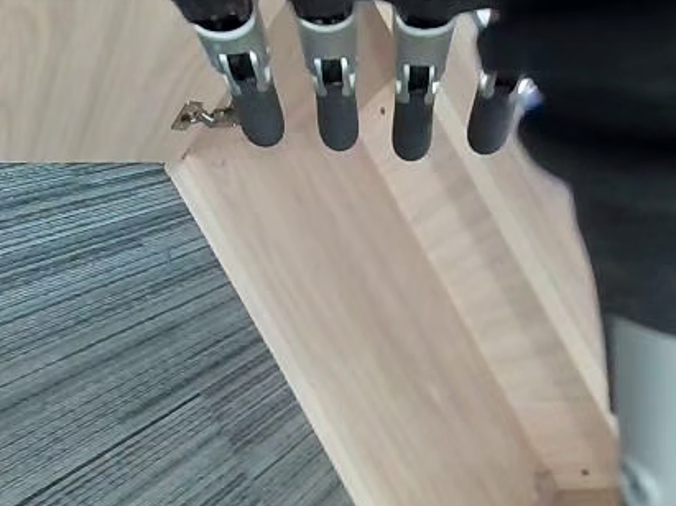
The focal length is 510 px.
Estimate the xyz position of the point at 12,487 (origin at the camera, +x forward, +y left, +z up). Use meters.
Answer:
(0.464, 0.292, -0.211)

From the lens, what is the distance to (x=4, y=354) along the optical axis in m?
0.501

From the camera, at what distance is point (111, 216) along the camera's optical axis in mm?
607

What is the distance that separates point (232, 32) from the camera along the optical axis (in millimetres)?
122

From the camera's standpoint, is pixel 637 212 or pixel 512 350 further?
pixel 512 350

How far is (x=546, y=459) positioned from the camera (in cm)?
73.2

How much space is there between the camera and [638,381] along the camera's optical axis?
0.066 metres

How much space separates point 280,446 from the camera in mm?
608

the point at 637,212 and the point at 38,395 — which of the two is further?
the point at 38,395

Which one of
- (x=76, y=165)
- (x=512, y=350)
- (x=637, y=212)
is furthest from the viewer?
(x=512, y=350)

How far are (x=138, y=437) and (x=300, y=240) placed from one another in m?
0.287

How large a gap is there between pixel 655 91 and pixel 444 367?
68.6 cm

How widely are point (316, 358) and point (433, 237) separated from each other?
26.0 centimetres

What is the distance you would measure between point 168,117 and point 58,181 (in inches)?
6.19

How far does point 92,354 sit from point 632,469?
56.0 cm

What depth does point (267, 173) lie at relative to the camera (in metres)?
0.665

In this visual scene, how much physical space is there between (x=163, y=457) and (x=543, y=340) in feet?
1.598

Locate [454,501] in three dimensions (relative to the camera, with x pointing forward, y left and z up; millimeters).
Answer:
(629, -144, -311)

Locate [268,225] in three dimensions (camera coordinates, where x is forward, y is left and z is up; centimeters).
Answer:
(63.9, 8.7, 3.3)

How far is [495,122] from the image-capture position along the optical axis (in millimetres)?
161

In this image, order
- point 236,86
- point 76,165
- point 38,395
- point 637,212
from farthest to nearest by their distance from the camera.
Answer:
point 76,165
point 38,395
point 236,86
point 637,212

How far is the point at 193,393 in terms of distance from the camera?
57.9cm
